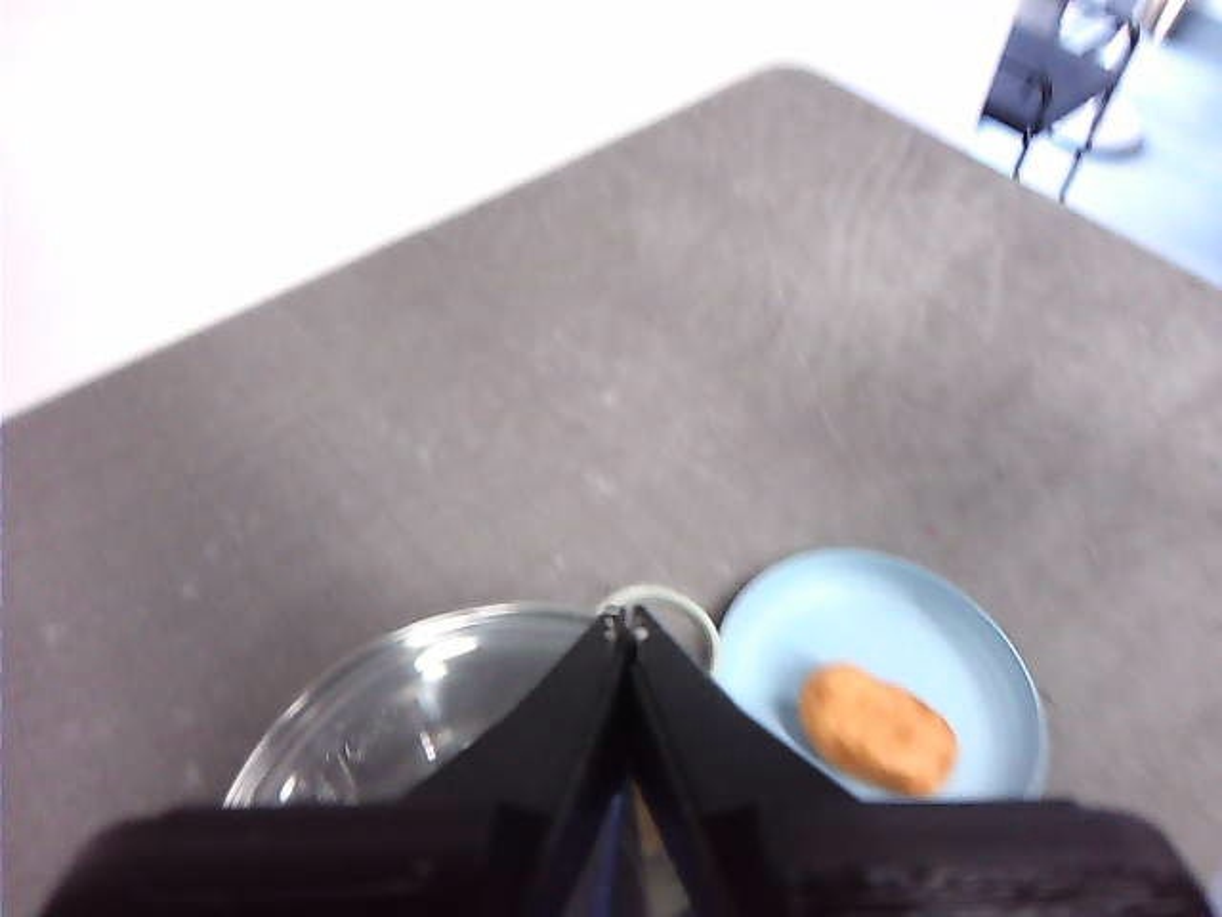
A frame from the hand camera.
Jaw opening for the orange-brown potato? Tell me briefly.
In reality, the orange-brown potato is 6.0 cm wide.
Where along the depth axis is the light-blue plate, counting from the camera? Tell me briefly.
The depth at the light-blue plate is 58.1 cm.
